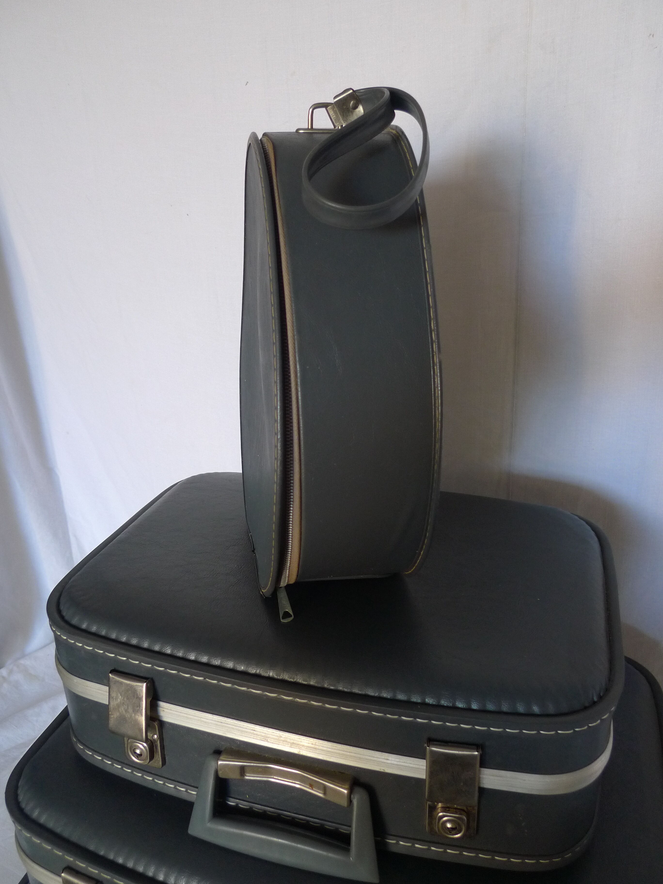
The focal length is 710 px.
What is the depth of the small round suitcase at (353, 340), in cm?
52.9
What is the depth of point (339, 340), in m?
0.480
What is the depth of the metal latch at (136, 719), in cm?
48.6
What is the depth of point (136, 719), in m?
0.475
